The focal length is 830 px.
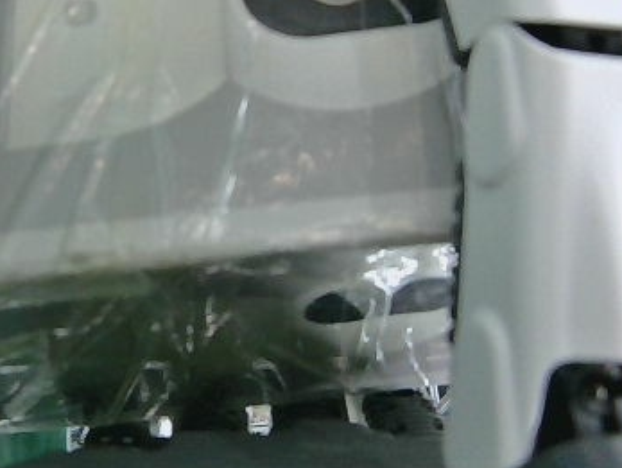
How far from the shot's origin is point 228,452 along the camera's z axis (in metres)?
0.11

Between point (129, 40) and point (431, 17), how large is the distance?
0.126 ft

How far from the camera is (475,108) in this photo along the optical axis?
0.289ft

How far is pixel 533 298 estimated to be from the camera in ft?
0.26

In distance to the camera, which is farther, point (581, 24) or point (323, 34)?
point (323, 34)

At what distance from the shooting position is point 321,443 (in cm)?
11.2

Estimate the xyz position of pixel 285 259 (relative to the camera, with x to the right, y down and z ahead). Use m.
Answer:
(-0.003, 0.003, 0.096)

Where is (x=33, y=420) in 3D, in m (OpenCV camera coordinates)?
(-0.051, 0.035, 0.151)

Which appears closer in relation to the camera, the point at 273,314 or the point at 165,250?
the point at 165,250

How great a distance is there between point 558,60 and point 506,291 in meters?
0.02

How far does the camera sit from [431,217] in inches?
3.75

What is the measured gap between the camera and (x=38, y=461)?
0.10m

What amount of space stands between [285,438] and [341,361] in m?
0.03

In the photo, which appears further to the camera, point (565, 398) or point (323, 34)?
point (323, 34)

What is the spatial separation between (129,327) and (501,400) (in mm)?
53

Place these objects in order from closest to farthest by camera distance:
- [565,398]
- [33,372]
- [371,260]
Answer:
[565,398] → [371,260] → [33,372]

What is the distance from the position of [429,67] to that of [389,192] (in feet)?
0.06

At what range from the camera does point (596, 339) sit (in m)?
0.08

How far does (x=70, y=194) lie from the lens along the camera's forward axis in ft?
0.31

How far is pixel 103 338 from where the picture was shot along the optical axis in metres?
0.11

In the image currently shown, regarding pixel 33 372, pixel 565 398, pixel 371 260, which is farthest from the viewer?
pixel 33 372

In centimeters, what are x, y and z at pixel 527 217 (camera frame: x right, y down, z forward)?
(2.0, -0.2, 8.1)
